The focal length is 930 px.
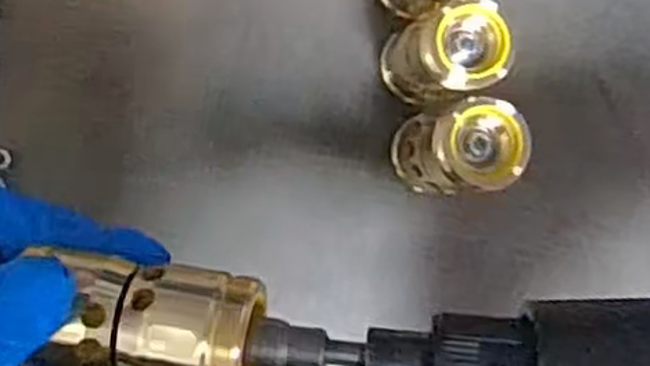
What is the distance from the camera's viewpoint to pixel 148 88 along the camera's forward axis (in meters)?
0.352

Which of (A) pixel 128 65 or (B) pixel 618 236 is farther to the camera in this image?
(B) pixel 618 236

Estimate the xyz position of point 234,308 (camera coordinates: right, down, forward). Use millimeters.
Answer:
(-21, 29, 215)

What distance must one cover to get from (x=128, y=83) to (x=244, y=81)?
0.156 ft

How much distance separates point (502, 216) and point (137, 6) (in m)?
0.168

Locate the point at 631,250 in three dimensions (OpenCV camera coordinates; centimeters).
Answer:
(12.3, 2.6, 40.1)

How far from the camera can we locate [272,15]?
1.222 ft

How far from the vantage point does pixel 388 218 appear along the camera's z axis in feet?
1.260

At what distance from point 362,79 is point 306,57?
24 millimetres

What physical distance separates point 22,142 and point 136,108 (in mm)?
45

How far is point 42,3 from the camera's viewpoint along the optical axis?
34.7cm

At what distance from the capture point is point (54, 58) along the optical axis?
0.347 m

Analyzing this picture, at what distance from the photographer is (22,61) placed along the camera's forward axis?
346 millimetres

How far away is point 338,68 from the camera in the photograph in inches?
14.95

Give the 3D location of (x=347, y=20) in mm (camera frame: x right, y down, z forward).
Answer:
(9, -67, 380)

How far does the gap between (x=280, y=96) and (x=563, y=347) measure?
190 millimetres

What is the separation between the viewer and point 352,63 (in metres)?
0.380

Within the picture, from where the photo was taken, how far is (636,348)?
0.208 m

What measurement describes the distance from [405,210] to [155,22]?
4.94 inches
